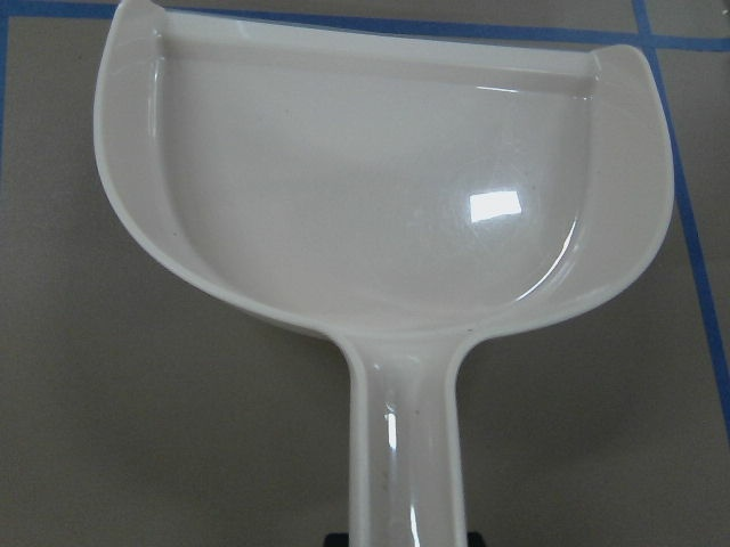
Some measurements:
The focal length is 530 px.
Query: In three-dimensional space, how far apart are the spot at pixel 598,386 and the spot at pixel 113,416? Give it in millimeters. Reply in plain English.
Result: Around 250 mm, point to point.
Query: Using depth, how far is the spot at pixel 645,321 from the spot at pixel 92,509? Give it in millimeters. Reply in plain English.
Result: 303 mm
Query: Find the distance between the spot at pixel 92,509 and the camera. Give it in millimeters. Reply in plain English.
Result: The camera is 238 mm from the spot at pixel 92,509.
Query: I need to know: is the spot at pixel 113,416 over 540 mm from the camera?
Result: No
Query: Depth of the spot at pixel 598,386 from the viewer? Give it in millimeters. Reply in plain English.
Result: Somewhere near 292 mm.
Query: How far back from the lens is the spot at pixel 321,392? Give it in millimeters. Reply in plain English.
Result: It's 263 mm away.
Query: From where the camera sits, does the spot at pixel 476,424 lie nearer than the spot at pixel 355,260?
Result: No
Query: I want to know how far the spot at pixel 645,321 is from the camera. Give it in millimeters. Reply in plain English.
Result: Approximately 306 mm.
